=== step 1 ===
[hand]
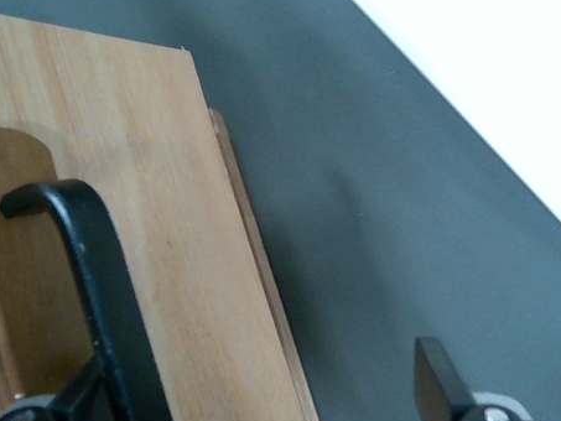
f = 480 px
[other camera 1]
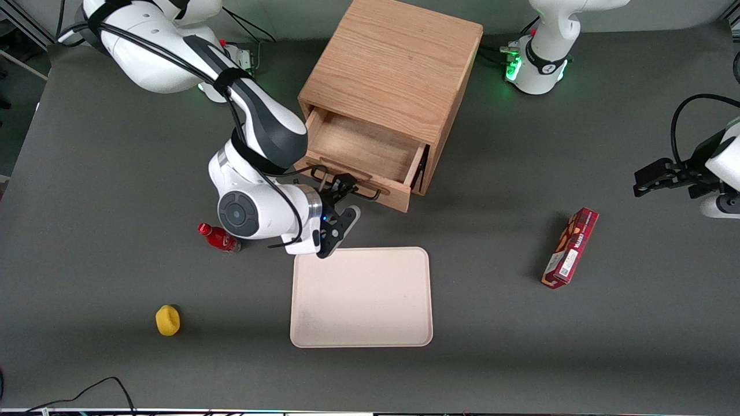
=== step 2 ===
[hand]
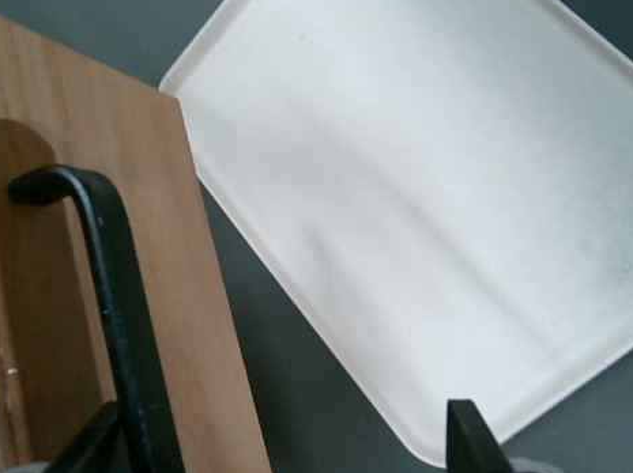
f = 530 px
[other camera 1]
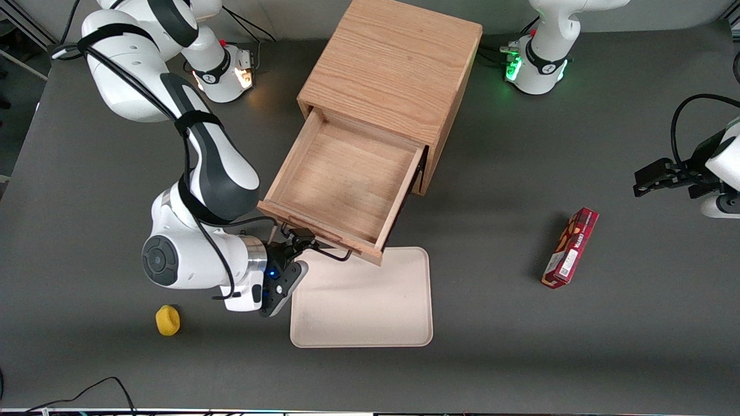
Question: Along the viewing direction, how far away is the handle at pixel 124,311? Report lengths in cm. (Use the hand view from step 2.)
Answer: Approximately 13.7 cm.

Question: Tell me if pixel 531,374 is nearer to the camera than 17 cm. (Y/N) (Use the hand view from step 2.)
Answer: N

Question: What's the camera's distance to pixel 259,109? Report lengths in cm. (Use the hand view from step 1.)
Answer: Roughly 40.7 cm from the viewpoint.

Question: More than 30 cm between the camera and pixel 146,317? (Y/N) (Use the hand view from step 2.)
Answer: N

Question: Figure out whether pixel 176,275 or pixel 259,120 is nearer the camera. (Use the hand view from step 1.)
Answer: Pixel 176,275 is nearer.

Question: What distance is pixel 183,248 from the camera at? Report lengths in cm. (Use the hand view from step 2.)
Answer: It's about 22.9 cm away.

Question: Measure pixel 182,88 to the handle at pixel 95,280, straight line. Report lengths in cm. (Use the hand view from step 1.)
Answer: My estimate is 15.0 cm.

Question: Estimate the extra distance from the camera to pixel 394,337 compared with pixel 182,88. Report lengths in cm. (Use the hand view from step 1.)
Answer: The gap is 12.7 cm.

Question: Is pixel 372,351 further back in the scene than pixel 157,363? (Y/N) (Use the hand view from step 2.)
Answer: Y

